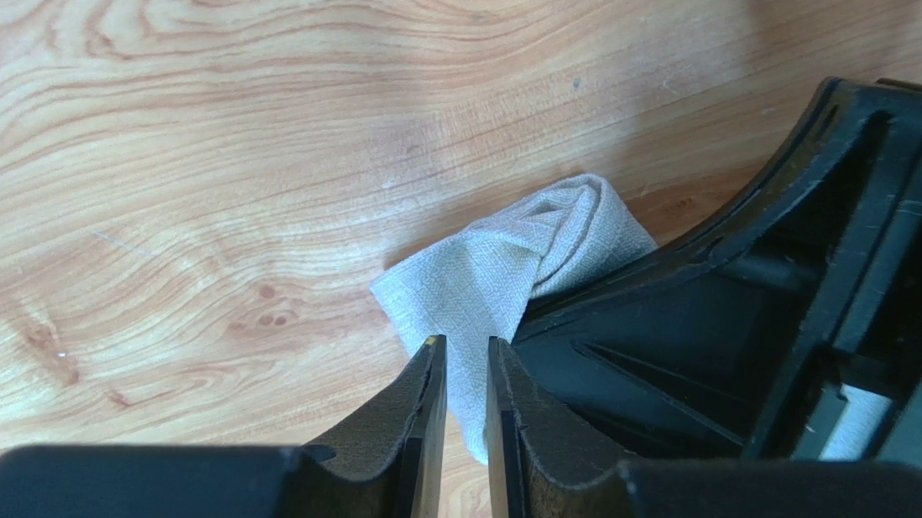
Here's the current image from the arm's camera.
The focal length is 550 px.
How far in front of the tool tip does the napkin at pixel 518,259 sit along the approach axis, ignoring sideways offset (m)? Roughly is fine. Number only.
0.02
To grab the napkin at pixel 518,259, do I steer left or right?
right
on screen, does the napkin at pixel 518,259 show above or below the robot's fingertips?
above
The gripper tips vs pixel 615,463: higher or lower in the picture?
higher
